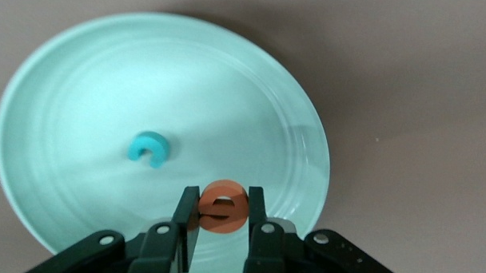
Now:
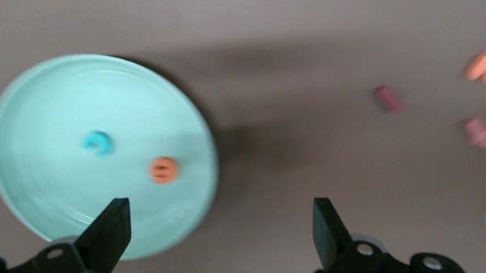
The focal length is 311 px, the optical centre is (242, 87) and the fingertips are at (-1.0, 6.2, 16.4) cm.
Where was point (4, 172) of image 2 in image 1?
[30, 209]
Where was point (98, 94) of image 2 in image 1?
[133, 79]
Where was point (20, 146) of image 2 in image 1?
[41, 170]
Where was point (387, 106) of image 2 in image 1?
out of view
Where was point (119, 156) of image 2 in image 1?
[182, 161]
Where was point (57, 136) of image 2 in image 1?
[90, 149]
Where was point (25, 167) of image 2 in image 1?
[57, 197]
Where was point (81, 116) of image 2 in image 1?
[117, 116]
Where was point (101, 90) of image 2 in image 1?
[137, 72]
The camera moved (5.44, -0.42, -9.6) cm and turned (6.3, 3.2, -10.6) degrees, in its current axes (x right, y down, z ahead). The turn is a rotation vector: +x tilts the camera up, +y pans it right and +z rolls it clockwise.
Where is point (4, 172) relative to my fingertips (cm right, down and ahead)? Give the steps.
In image 1: (30, 209)
Lens distortion: small
Corrected for the turn = (30, 209) rotated by (-6.3, -3.2, 10.6) degrees = (-31, 209)
Parallax in y = 209 - 172 = 37 px
Pixels from centre = 209 - 87 = 122 px
Depth = (focal length * move down - pixels from centre * move ahead) / parallax = (311 * (-0.42) - 122 * (-9.6)) / 37 = (-130.62 - (-1171.2)) / 37 = 1040.58 / 37 = 28.1 cm
Right of the camera ≈ -21.8 cm
Down from the camera ≈ 7.8 cm
Offset = (right, down, depth) - fingertips = (-21.8, 7.8, 28.1) - (-1.0, 6.2, 16.4) = (-20.8, 1.6, 11.7) cm
Is that point where the fingertips would close? no
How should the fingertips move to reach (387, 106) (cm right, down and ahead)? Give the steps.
In image 1: out of view, so can't triangulate
Depth ≈ 28.7 cm
Right of the camera = (x - centre x) * depth / focal length = (387 - 242) * 28.7 / 311 = 13.4 cm
Down from the camera = (y - centre y) * depth / focal length = (106 - 87) * 28.7 / 311 = 1.8 cm
Offset = (right, down, depth) - fingertips = (13.4, 1.8, 28.7) - (-1.0, 6.2, 16.4) = (14.4, -4.4, 12.3) cm
Is that point where the fingertips would close? no
